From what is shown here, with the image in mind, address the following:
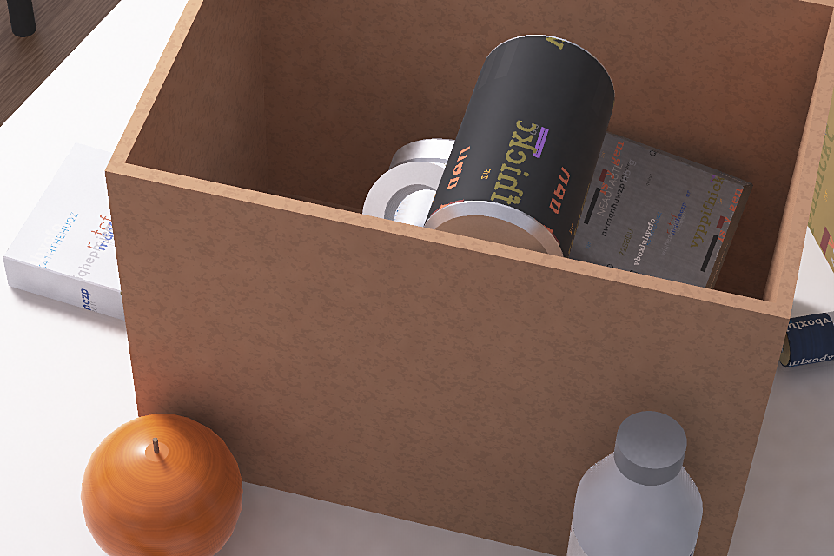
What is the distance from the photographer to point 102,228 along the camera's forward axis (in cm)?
112.9

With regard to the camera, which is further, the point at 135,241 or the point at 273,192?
the point at 273,192

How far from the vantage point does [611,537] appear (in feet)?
2.952

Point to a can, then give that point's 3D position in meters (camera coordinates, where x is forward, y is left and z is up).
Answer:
[526,147], at (0.918, -0.049, 0.058)

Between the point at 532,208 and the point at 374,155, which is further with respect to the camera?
the point at 374,155

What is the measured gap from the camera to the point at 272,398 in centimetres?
99.3

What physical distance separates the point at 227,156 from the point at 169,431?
16.1 centimetres

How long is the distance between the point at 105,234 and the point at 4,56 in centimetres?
129.0

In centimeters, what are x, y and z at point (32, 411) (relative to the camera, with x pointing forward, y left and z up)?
(108.1, 20.2, -7.0)

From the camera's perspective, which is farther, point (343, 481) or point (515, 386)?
point (343, 481)

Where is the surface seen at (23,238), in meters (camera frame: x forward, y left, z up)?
(1.123, 0.214, 0.022)

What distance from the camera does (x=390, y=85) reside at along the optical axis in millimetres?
1090

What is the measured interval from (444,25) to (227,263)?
0.201m

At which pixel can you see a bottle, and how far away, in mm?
(638, 495), 887 mm

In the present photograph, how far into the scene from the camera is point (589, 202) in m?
1.073

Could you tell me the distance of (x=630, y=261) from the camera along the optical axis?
106.9cm

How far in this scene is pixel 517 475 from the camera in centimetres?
98.8

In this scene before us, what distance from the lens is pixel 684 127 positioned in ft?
3.468

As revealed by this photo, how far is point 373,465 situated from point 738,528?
0.627 ft
